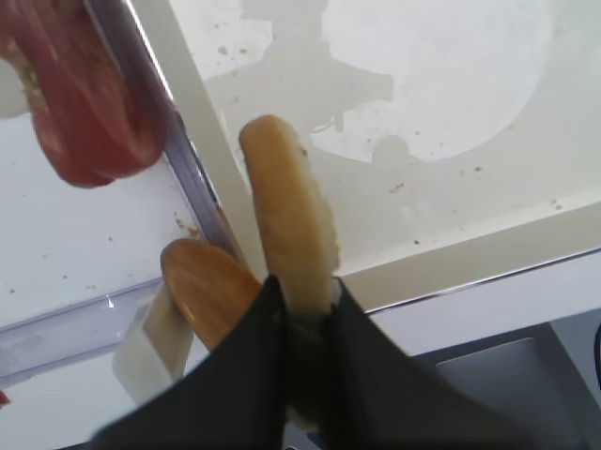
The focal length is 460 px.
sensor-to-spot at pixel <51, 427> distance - 29.3 cm
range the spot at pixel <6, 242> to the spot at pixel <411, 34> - 22.2 cm
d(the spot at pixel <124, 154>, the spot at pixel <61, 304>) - 13.8 cm
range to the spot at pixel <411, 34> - 19.7 cm
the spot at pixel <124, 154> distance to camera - 16.0 cm
